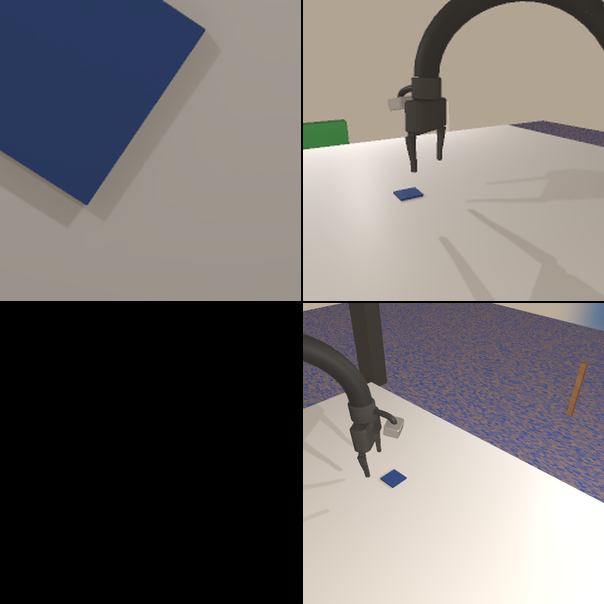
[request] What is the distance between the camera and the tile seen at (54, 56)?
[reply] roughly 0.171m
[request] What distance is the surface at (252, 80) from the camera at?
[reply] roughly 0.175m
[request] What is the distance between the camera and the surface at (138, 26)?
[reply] roughly 0.169m
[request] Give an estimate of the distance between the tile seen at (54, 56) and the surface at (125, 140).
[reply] roughly 0.025m
